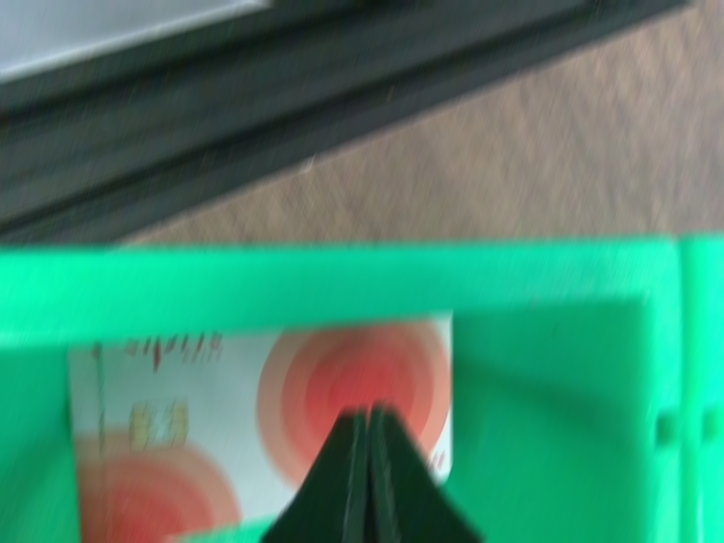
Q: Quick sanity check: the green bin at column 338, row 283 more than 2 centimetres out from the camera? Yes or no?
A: Yes
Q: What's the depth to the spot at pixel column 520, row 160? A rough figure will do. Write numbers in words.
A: Sixteen centimetres
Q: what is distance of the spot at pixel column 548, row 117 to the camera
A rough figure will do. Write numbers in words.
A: Seventeen centimetres
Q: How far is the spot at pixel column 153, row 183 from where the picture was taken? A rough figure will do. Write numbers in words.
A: Fourteen centimetres
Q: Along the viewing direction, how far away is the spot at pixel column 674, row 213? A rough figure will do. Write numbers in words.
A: Twenty centimetres
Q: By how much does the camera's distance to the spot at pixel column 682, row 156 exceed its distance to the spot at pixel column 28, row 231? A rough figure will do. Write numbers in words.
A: Seven centimetres
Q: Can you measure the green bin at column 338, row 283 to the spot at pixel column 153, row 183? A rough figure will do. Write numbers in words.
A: Eleven centimetres
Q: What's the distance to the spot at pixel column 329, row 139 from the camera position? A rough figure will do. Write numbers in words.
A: Sixteen centimetres
